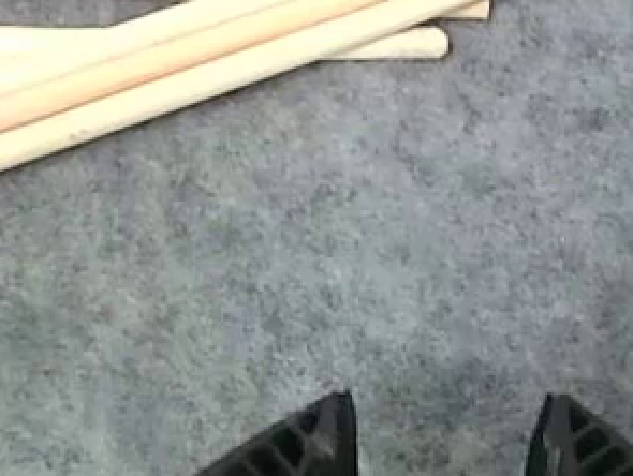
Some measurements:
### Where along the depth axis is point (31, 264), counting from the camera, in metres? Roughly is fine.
Looks like 0.16 m.

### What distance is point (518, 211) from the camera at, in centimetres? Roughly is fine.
16 cm, roughly.

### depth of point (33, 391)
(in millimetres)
Maybe 155 mm.

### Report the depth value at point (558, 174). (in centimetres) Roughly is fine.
About 17 cm from the camera.

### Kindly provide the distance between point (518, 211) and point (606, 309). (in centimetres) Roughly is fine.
The distance is about 2 cm.

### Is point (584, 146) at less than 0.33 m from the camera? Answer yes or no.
yes

